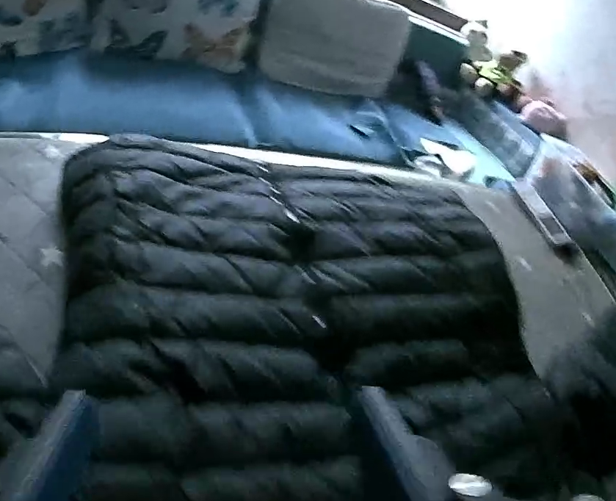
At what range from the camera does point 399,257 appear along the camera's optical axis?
1.431ft

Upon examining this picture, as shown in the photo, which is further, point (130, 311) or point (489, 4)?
point (489, 4)

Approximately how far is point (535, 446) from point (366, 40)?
1730 millimetres

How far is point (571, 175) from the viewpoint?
1.480 meters

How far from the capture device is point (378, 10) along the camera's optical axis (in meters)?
1.685

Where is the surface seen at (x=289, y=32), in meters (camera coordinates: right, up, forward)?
(-0.045, 0.854, 1.641)

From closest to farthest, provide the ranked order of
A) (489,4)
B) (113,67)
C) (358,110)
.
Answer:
(113,67)
(358,110)
(489,4)

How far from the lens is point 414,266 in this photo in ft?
1.421

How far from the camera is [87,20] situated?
53.96 inches

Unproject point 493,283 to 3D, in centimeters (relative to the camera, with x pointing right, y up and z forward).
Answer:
(19.9, -3.3, 45.4)

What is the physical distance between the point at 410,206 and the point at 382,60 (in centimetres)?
151.6

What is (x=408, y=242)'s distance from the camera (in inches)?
17.90

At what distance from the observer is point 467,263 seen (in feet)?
1.503

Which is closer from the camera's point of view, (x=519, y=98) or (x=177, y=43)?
(x=177, y=43)

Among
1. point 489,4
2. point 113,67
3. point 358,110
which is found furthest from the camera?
point 489,4

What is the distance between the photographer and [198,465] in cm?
22.5

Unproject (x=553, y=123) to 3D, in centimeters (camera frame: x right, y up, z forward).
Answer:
(112.9, 57.2, 178.6)

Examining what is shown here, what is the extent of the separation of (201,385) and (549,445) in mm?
303

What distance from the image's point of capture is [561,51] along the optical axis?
178.8 centimetres

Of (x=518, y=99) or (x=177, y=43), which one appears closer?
(x=177, y=43)

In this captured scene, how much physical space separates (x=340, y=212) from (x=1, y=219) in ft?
1.141

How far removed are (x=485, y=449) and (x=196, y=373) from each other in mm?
235

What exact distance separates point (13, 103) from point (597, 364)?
1422mm
